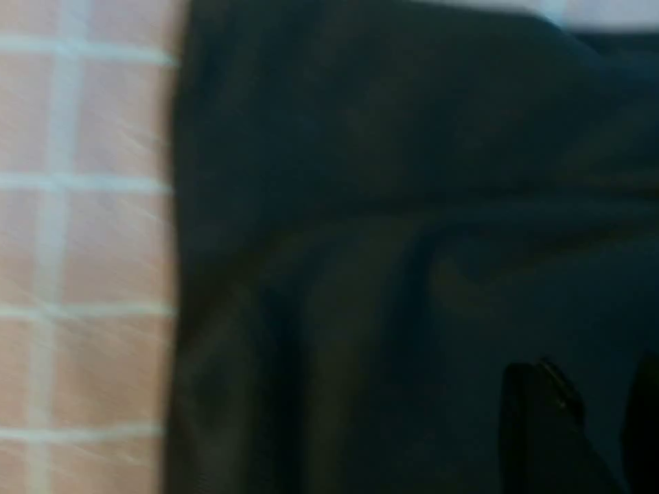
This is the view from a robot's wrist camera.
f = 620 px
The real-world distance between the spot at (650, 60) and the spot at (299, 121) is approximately 0.12 meters.
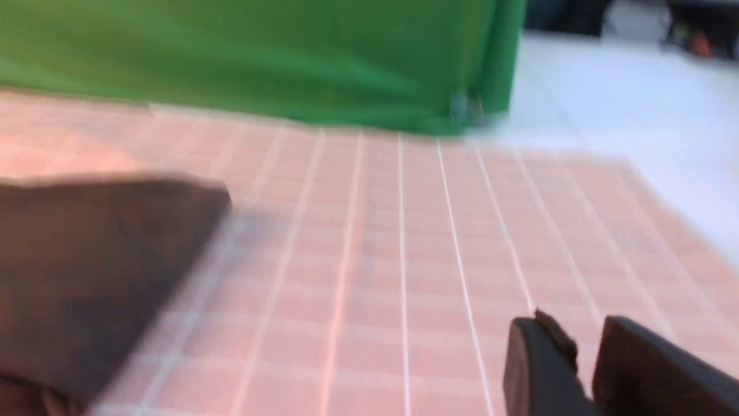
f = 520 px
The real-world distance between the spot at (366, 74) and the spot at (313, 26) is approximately 0.08 meters.
